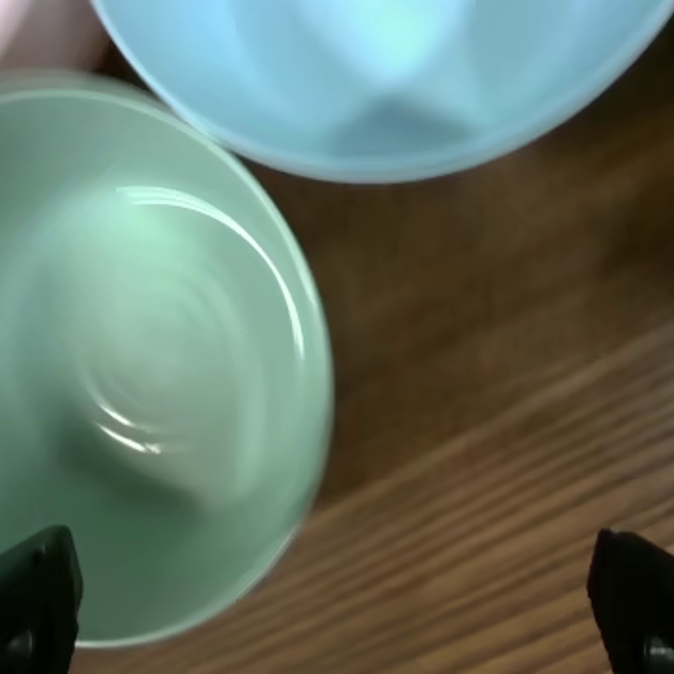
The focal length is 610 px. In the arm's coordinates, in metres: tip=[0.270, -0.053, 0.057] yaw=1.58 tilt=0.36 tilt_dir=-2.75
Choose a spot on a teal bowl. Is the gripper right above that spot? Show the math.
Teal bowl: at (70, 352)
Going straight down, the gripper lands at: (387, 439)
Error right in the image ≈ -0.094 m
Error up in the image ≈ 0.021 m
Image right, in the arm's axes = (cos(yaw), sin(yaw)) = (cos(1.58), sin(1.58)) = (-0.009, 1.000)
Image up, in the arm's axes = (-sin(yaw), cos(yaw)) = (-1.000, -0.009)
Move = error right × image right + error up × image up = -0.094 × (-0.009, 1.000) + 0.021 × (-1.000, -0.009) = (-0.020, -0.094) m
Target = tip + move = (0.270, -0.053) + (-0.020, -0.094) = (0.250, -0.147) m
Length of the move = √((-0.020)² + (-0.094)²) = 0.096 m
Lined up (within 0.02 m)? 0.096 ≥ 0.02, so no
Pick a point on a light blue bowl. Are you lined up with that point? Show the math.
Light blue bowl: at (352, 90)
Going straight down, the gripper lands at: (387, 439)
Error right in the image ≈ -0.009 m
Error up in the image ≈ 0.091 m
Image right, in the arm's axes = (cos(yaw), sin(yaw)) = (cos(1.58), sin(1.58)) = (-0.009, 1.000)
Image up, in the arm's axes = (-sin(yaw), cos(yaw)) = (-1.000, -0.009)
Move = error right × image right + error up × image up = -0.009 × (-0.009, 1.000) + 0.091 × (-1.000, -0.009) = (-0.091, -0.010) m
Target = tip + move = (0.270, -0.053) + (-0.091, -0.010) = (0.179, -0.063) m
Length of the move = √((-0.091)² + (-0.010)²) = 0.092 m
Lined up (within 0.02 m)? 0.092 ≥ 0.02, so no
